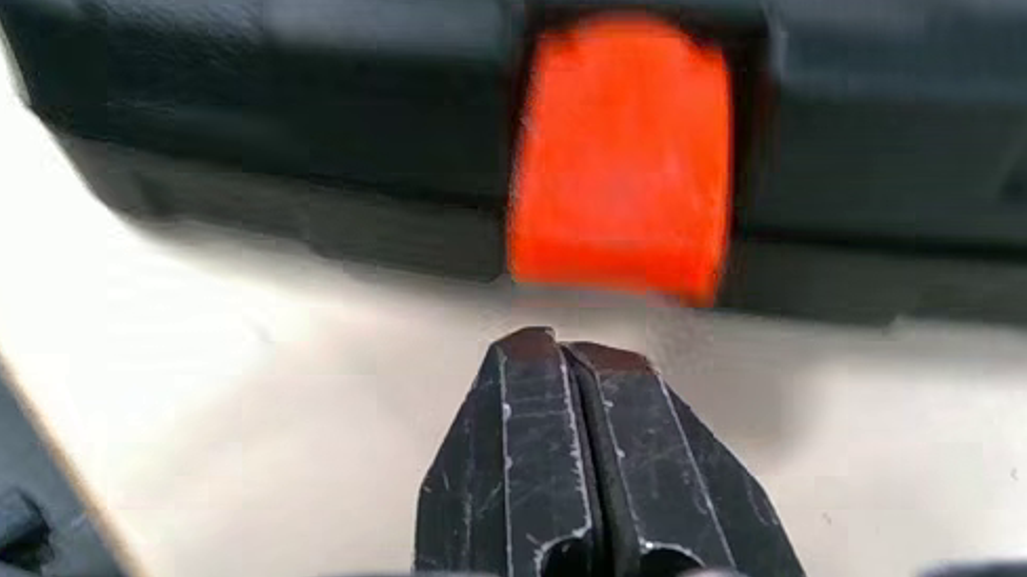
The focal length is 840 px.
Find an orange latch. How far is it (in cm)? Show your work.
Location: (621, 152)
Edges: (610, 290), (646, 16)
Size in pixels = sqrt((646 - 610)^2 + (290 - 16)^2) = 276 px
Actual size: about 3.7 cm
Distance from the camera = focal length * actual size / size in pixels = 840 * 3.7 / 276 = 11.3 cm
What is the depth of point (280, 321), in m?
0.167
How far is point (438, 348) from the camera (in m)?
0.161
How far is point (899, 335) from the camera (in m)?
0.156
